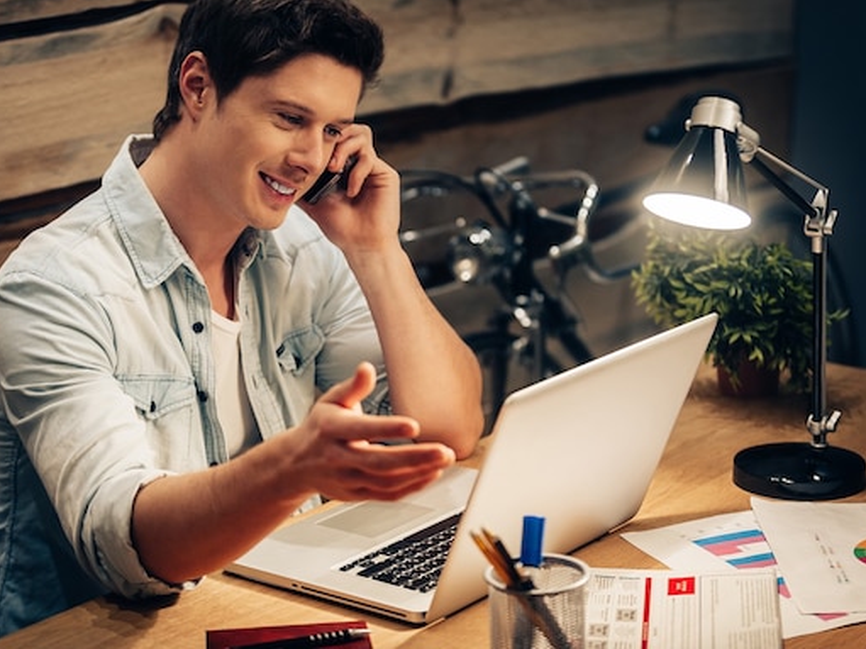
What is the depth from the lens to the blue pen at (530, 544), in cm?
120.6
